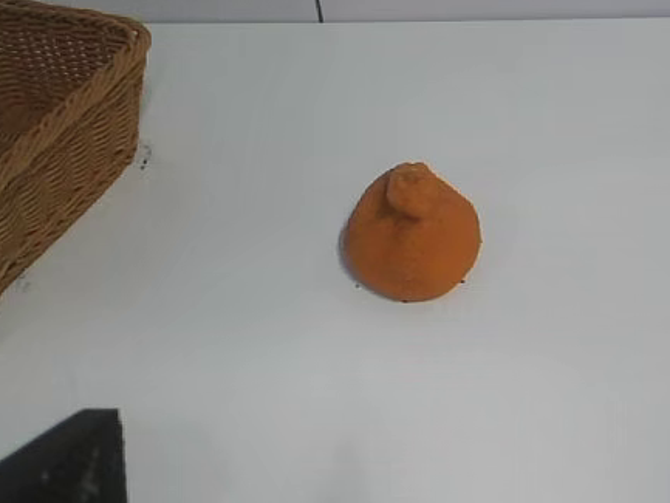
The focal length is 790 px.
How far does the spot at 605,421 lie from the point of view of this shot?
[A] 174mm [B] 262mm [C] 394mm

[C] 394mm

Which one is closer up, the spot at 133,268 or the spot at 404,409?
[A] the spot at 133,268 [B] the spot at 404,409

[B] the spot at 404,409

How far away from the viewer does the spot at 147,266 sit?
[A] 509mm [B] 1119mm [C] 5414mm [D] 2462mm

[A] 509mm

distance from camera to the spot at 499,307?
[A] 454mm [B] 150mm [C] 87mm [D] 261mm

[A] 454mm

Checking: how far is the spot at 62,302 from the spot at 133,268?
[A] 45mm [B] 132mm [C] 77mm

[A] 45mm

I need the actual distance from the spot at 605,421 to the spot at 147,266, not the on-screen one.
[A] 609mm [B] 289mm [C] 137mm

[B] 289mm

